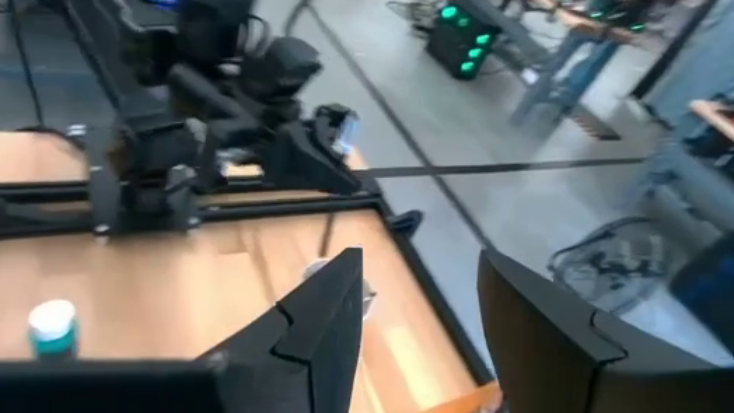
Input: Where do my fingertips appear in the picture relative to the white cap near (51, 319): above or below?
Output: Above.
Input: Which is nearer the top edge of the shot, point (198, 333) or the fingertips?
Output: The fingertips.
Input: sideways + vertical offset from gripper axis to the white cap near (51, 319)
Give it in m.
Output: 0.294m left; 0.183m down.
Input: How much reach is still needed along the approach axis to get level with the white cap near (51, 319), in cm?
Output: 22.5cm.
